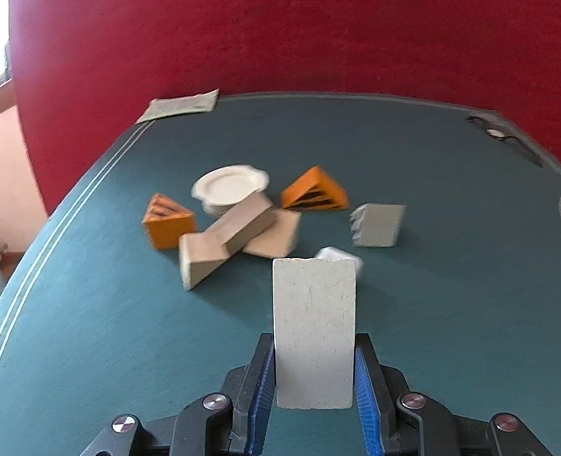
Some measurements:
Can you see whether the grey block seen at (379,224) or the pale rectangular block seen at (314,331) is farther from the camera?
The grey block
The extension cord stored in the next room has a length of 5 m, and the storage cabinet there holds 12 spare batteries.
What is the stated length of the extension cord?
The stated length of the extension cord is 5 m.
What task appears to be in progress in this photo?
The gripper appears to be picking up or placing a pale rectangular block near a group of other objects.
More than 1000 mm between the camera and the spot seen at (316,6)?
No
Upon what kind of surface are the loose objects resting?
They are resting on a dark blue-green tabletop.
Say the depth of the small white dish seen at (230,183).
About 283 mm
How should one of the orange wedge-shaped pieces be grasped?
It should be grasped gently across two opposite parallel faces so that it does not slip along its sloping sides.
